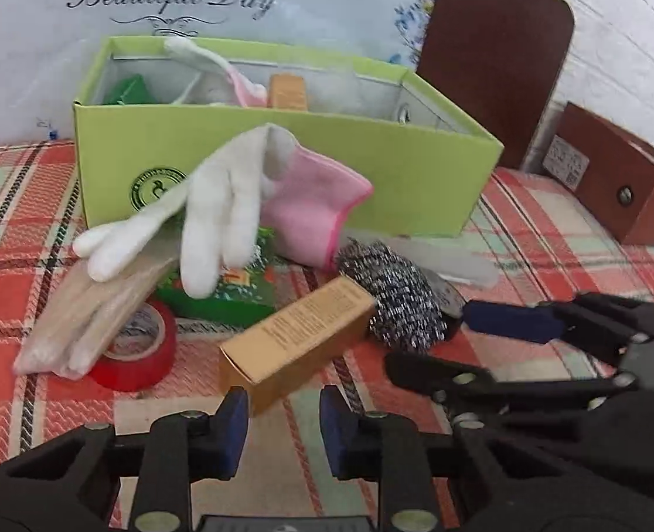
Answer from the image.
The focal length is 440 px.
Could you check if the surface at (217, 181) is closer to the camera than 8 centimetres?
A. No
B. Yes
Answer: A
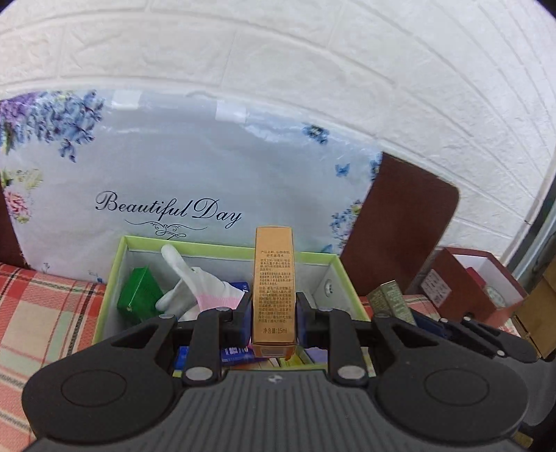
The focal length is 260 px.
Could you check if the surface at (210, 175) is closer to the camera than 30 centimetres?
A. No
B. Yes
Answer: B
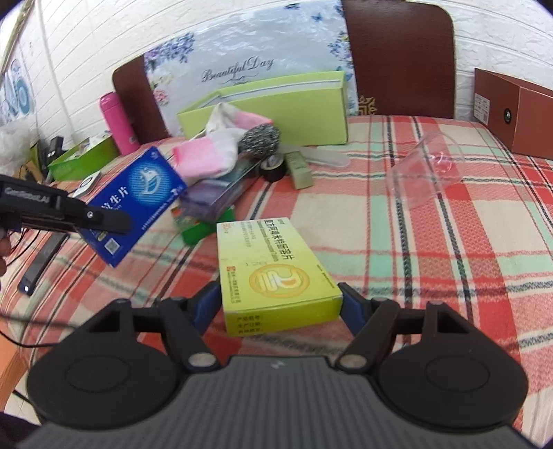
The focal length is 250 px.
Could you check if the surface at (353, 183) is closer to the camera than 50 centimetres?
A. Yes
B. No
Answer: A
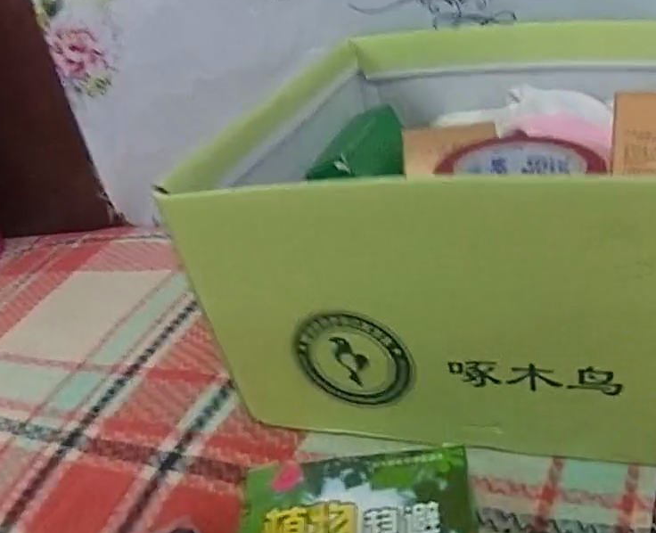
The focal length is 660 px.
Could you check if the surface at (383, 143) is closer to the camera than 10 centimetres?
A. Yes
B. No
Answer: B
